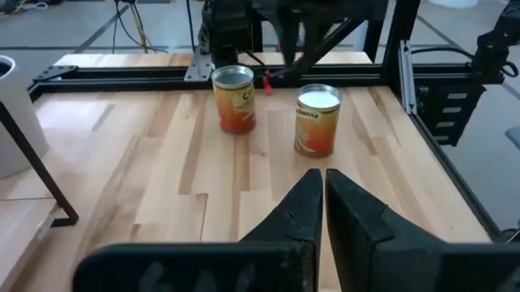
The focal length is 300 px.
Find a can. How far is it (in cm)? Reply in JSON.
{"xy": [319, 95], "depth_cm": 44.6}
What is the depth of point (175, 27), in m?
3.11
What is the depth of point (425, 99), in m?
0.70
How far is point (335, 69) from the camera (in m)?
0.69
